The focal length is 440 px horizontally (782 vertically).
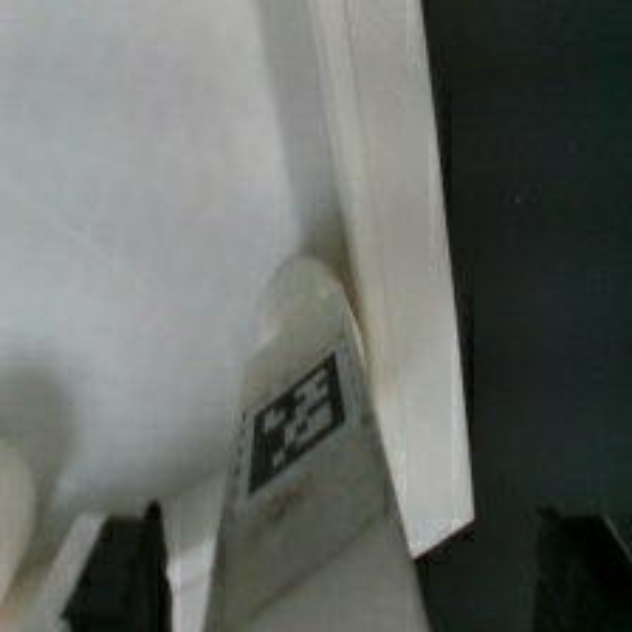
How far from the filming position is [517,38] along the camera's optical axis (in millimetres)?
158

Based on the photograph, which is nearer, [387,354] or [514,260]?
[387,354]

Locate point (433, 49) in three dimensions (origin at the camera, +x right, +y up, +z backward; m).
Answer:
(0.039, 0.051, -0.154)

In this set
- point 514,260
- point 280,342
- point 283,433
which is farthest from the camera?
point 514,260

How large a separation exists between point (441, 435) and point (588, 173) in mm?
85

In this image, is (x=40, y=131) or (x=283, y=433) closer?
(x=283, y=433)

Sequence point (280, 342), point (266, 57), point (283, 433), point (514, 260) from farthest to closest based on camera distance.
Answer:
1. point (514, 260)
2. point (266, 57)
3. point (280, 342)
4. point (283, 433)

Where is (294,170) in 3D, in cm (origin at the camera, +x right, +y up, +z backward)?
(-0.9, 2.7, -15.1)

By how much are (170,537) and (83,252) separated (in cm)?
6.0

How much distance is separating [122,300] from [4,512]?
0.054m

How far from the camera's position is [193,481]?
16.3 cm

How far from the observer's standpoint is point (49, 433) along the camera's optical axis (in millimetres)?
154

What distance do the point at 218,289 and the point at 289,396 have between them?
61mm

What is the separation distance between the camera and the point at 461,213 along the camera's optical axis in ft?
0.539

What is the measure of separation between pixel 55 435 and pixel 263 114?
0.095 metres

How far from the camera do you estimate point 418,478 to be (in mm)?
147

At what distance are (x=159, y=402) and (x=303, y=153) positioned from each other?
0.070 metres

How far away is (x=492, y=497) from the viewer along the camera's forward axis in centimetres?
18.6

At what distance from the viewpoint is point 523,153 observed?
0.164m

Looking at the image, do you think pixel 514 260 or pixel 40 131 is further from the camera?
pixel 514 260

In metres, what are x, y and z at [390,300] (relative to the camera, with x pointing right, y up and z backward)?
(0.021, 0.002, -0.136)

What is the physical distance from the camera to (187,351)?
15.6 centimetres

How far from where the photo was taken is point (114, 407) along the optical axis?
0.510 ft
